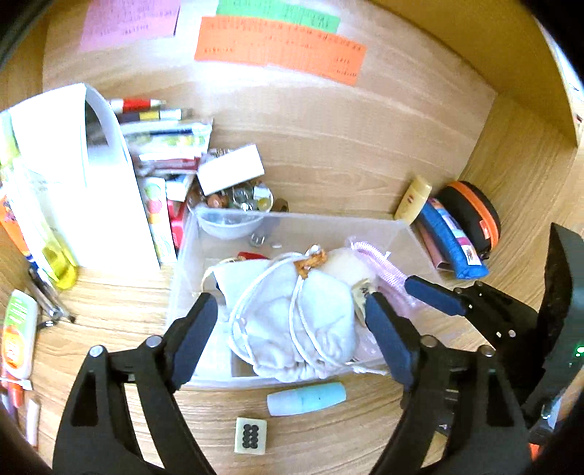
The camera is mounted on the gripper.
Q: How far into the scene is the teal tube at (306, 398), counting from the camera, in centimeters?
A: about 15.8 centimetres
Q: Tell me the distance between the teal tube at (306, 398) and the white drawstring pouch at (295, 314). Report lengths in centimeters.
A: about 10.6 centimetres
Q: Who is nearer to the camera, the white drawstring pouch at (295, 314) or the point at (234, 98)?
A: the white drawstring pouch at (295, 314)
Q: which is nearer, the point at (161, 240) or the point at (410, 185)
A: the point at (161, 240)
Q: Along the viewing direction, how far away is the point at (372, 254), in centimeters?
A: about 22.6 centimetres
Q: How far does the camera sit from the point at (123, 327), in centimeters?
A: about 16.8 centimetres
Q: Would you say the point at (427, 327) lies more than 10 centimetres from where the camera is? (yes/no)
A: yes
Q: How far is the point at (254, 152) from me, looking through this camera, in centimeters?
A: about 22.4 centimetres
